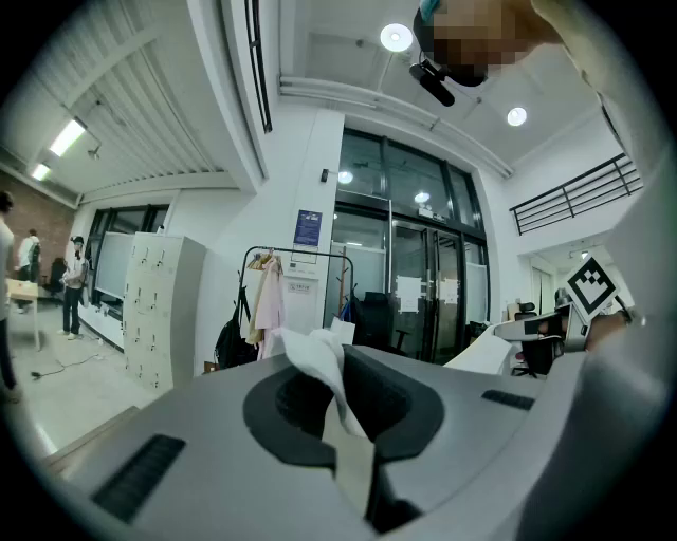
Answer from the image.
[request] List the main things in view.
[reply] people, lockers, clothes rack, hanging clothes, black bag, blue sign, glass doors, chairs, ceiling lights, railing, black-and-white marker, white tissue or cloth
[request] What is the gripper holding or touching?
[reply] a crumpled white tissue or cloth
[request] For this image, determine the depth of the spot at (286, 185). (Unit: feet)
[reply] It's roughly 6.5 ft from the lens.
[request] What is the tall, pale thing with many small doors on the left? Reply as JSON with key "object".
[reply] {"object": "locker cabinet"}
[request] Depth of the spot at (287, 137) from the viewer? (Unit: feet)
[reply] 6.9 ft, roughly.
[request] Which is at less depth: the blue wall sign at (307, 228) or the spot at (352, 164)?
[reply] The blue wall sign at (307, 228).
